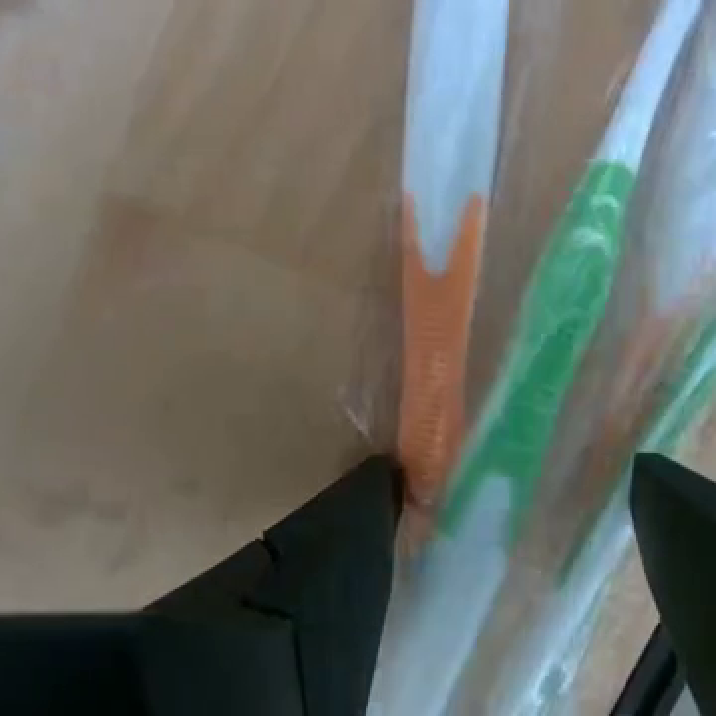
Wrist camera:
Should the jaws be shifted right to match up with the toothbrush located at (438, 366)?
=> No.
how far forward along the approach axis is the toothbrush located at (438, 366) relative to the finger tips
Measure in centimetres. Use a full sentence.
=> The fingertips would come level with the toothbrush located at (438, 366) after a forward move of 1cm.
